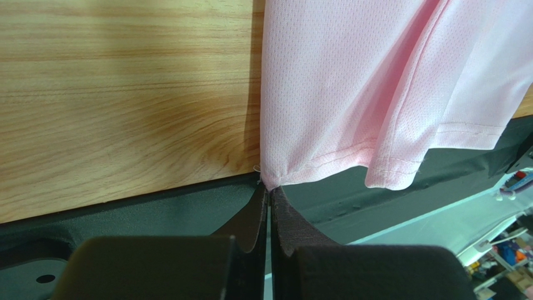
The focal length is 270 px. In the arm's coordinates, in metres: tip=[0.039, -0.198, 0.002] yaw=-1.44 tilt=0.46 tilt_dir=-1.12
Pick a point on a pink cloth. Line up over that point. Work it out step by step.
Pink cloth: pixel (396, 79)
Spot straight below the gripper: (265, 180)
Gap right in the picture ≈ 0.073 m
Gap up in the picture ≈ 0.048 m
Picture right, in the arm's axes = (cos(yaw), sin(yaw)) = (cos(-1.44), sin(-1.44)) = (0.130, -0.991)
Picture up, in the arm's axes = (-sin(yaw), cos(yaw)) = (0.991, 0.130)
Move = gap right × picture right + gap up × picture up = 0.073 × (0.130, -0.991) + 0.048 × (0.991, 0.130) = (0.057, -0.066) m
Target = tip + move = (0.039, -0.198) + (0.057, -0.066) = (0.096, -0.264) m
Length of the move = √(0.057² + (-0.066)²) = 0.087 m
Lined up already (within 0.02 m)? 0.087 ≥ 0.02, so no
